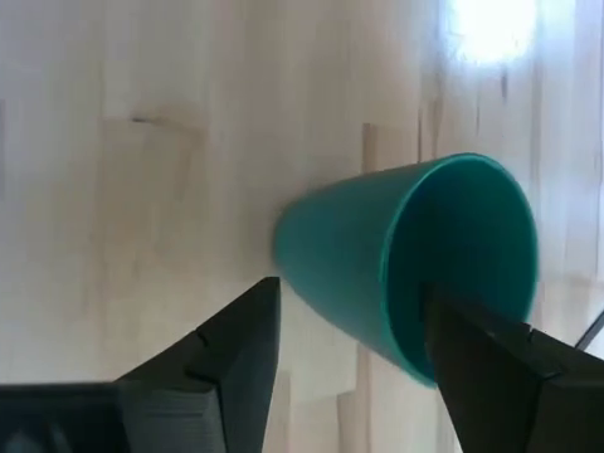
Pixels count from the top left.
The depth of point column 186, row 181 is 18.8 cm.
The depth of point column 152, row 342 is 18.4 cm.
The depth of point column 526, row 76 is 30.1 cm.
The depth of point column 269, row 320 is 8.5 cm.
